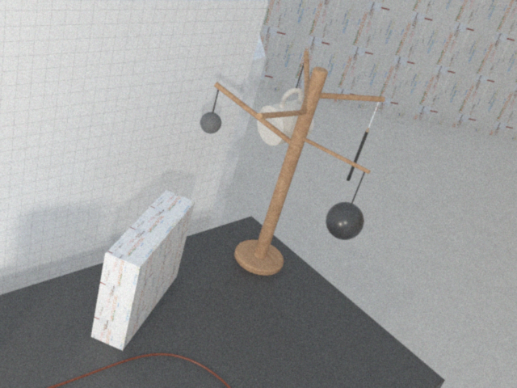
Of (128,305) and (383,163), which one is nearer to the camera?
(128,305)

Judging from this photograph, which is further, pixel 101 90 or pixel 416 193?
pixel 416 193

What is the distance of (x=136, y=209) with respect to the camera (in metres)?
1.356

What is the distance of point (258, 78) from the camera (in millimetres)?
1978

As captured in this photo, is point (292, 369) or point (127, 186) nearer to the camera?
point (292, 369)

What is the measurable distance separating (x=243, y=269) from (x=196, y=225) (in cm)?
30.7

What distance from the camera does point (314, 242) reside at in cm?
265.8

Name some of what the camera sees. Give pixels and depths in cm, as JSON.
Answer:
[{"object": "ball", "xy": [210, 122], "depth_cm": 116.1}]

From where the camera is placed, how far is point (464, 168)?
3696mm

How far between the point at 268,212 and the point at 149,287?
0.309 m

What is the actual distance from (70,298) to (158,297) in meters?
0.147

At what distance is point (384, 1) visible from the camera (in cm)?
369.5

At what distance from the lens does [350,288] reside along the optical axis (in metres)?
2.457

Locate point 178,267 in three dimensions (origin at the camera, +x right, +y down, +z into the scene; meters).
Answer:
(-0.147, 0.136, 1.174)

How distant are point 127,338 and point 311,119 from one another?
0.482 m

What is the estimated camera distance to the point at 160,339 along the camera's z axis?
105.2 cm

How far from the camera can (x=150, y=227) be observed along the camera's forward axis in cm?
100.8

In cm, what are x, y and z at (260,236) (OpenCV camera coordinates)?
(0.4, 8.4, 126.2)
